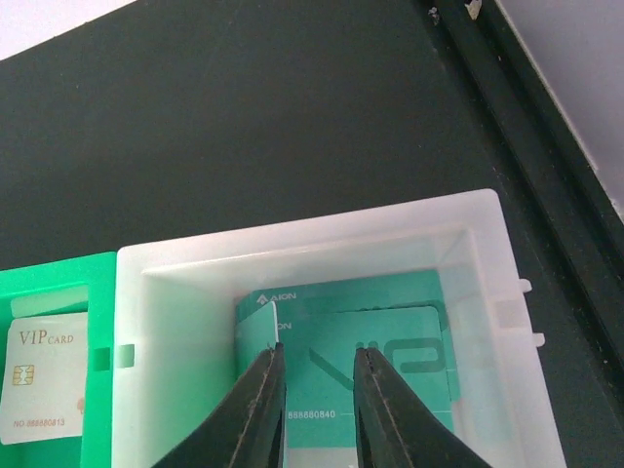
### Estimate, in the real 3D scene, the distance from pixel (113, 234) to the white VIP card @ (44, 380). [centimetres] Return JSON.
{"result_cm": 8.2}

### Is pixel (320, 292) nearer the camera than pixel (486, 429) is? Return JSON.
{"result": false}

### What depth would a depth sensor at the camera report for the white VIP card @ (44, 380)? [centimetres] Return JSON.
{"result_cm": 17.6}

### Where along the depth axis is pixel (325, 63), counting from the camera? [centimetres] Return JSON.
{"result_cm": 22.6}

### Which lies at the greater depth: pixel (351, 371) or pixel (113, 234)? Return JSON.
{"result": "pixel (113, 234)"}

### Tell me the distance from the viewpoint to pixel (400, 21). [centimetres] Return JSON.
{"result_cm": 22.2}

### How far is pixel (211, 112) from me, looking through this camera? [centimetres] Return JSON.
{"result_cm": 23.2}

